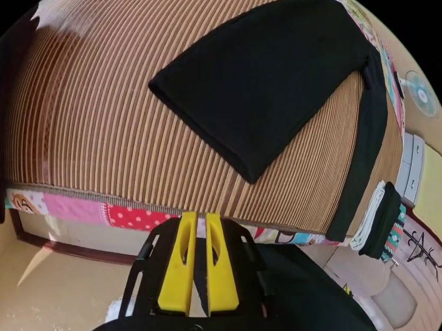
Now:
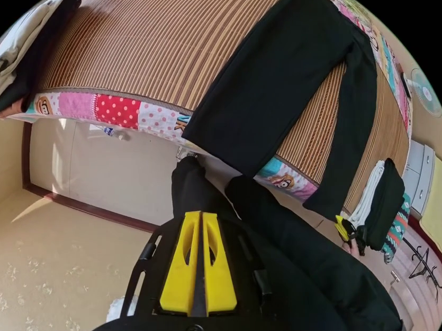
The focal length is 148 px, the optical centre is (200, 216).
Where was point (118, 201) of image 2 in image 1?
[125, 244]
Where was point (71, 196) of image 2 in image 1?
[71, 243]
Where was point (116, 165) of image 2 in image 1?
hidden
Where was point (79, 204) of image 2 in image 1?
[83, 250]
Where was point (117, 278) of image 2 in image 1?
hidden
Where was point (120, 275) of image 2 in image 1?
hidden
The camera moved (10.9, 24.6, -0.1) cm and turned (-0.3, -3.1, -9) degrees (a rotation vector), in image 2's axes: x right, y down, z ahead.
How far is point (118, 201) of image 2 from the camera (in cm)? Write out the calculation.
Match in image 1: (125, 244)
Lens distortion: too large to triangulate
Depth by eye ≈ 112.5 cm
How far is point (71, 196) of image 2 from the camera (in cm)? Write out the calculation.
Match in image 1: (71, 243)
Lens distortion: too large to triangulate
Depth by eye ≈ 107.8 cm
